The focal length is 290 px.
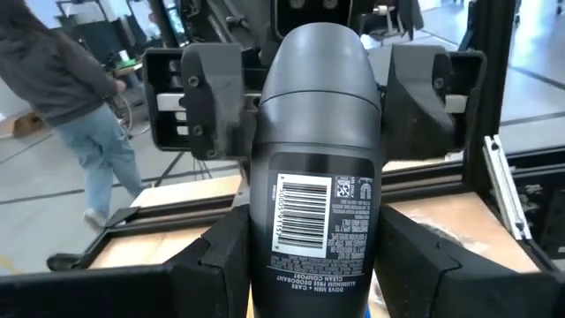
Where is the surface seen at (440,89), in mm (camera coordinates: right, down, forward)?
(78, -36, 143)

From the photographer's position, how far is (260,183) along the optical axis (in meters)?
0.088

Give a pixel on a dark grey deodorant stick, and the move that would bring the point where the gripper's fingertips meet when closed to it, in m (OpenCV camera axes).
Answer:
[315, 177], offset (-0.001, -0.015, -0.029)

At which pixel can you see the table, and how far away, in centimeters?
(450,219), 44.1 centimeters

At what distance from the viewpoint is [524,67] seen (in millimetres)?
2831

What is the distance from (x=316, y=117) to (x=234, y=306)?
54 mm

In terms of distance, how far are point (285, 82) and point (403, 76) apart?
68 mm

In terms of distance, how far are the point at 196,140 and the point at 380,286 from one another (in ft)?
0.367

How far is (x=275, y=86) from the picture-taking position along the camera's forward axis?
3.70 inches

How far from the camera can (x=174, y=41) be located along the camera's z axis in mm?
982

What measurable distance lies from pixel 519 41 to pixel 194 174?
13.801ft

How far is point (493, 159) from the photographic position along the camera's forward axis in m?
0.415

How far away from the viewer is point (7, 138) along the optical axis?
5.038 metres

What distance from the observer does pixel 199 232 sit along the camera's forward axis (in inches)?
22.22

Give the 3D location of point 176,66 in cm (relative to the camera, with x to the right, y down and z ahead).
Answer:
(-6.2, -5.4, 16.2)

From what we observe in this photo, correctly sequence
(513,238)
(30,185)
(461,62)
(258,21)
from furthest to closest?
1. (30,185)
2. (513,238)
3. (258,21)
4. (461,62)

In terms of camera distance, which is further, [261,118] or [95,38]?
[95,38]

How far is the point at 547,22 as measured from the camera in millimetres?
3876

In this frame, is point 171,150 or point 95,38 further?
point 95,38
